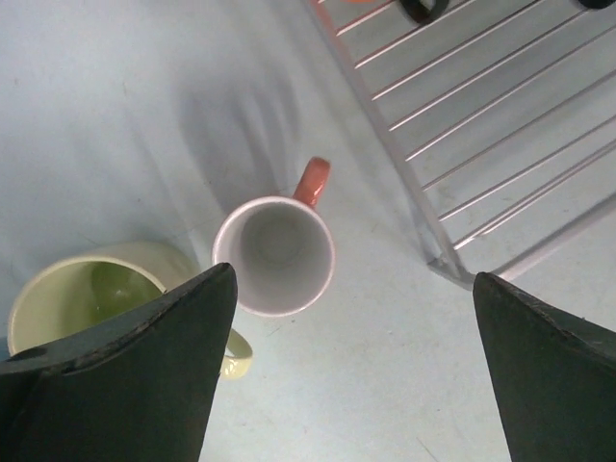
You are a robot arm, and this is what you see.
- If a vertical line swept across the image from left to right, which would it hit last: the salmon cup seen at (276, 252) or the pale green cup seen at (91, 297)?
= the salmon cup
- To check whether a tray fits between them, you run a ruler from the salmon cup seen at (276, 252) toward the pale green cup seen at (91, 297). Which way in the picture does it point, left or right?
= left
